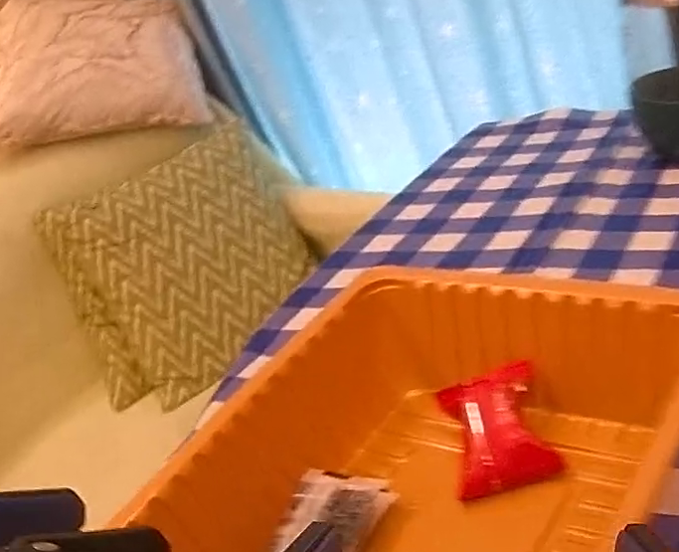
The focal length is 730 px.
more distant of the spot at (441, 542) / the spot at (320, 191):
spot at (320, 191)
farther from viewpoint the spot at (587, 260) vs the spot at (125, 13):
spot at (125, 13)
the spot at (18, 30) depth (feet):
4.4
distance between the spot at (48, 228) and the spot at (125, 13) (feet):
1.6
